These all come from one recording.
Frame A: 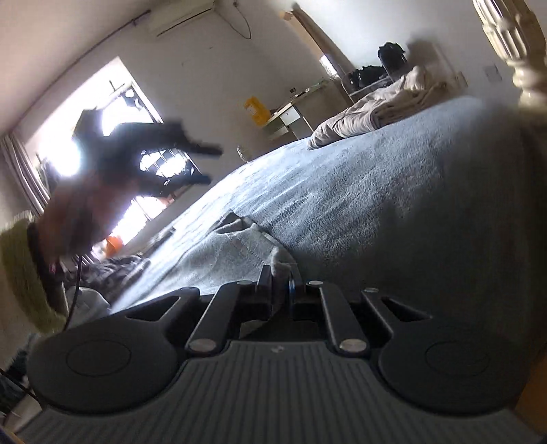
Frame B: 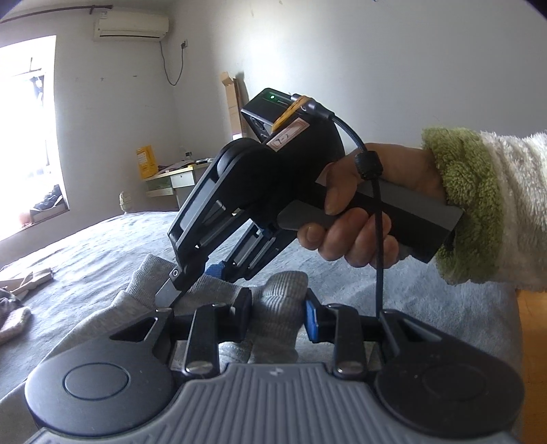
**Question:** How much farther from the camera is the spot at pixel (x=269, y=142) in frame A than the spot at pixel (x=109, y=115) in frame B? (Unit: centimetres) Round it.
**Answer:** 74 cm.

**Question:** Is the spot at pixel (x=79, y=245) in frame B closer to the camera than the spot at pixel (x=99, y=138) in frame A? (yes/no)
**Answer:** No.

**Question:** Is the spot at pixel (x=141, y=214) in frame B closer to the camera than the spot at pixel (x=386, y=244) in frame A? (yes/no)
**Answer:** No.

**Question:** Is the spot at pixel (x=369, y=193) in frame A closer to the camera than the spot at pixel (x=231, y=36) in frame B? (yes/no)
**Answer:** Yes.

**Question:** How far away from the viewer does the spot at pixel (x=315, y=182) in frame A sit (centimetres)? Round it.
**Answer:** Around 27 cm.

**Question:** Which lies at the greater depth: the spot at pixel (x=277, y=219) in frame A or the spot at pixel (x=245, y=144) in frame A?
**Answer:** The spot at pixel (x=245, y=144) in frame A.

